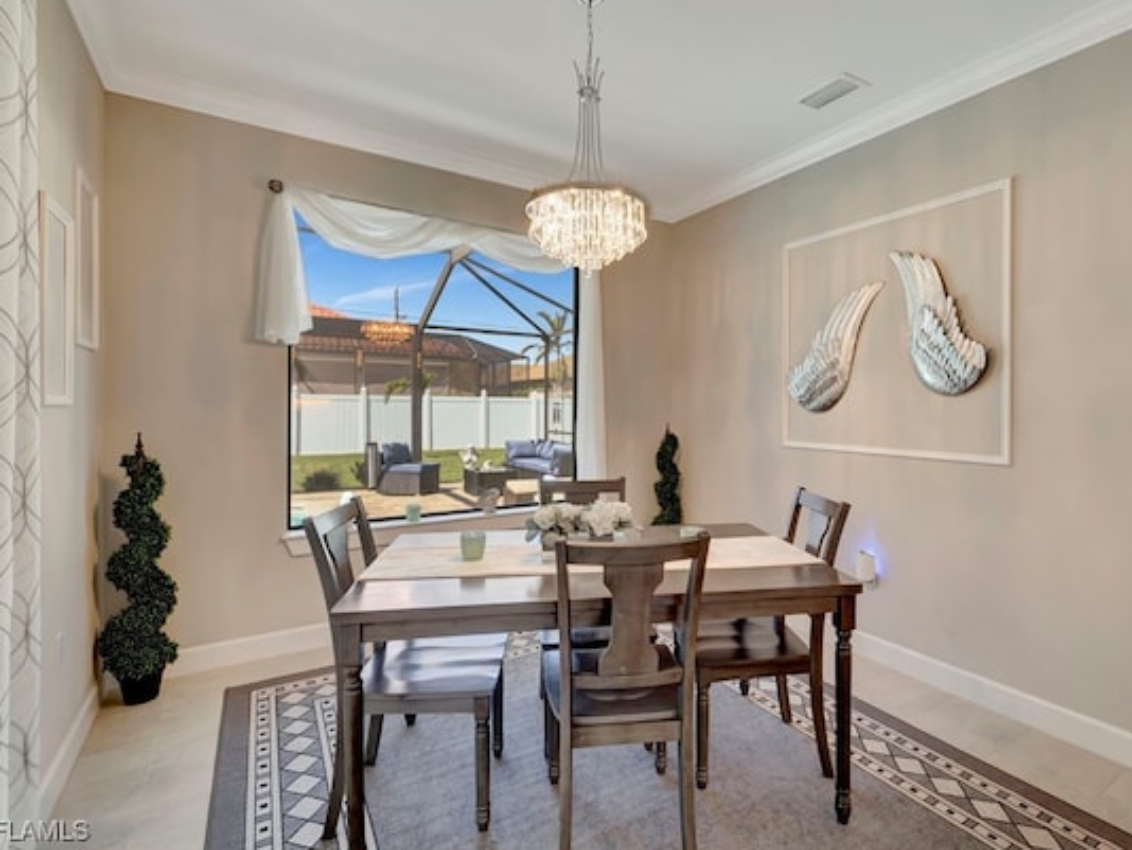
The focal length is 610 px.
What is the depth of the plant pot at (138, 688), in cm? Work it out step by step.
Opposite edges: (119, 691), (162, 682)
Physical span ≈ 20.2 cm
Span in the image = sqrt((162 - 119)^2 + (691 - 682)^2) = 44 px
Distance = focal length * physical span / span in the image = 610 * 20.2 / 44 = 280.0 cm
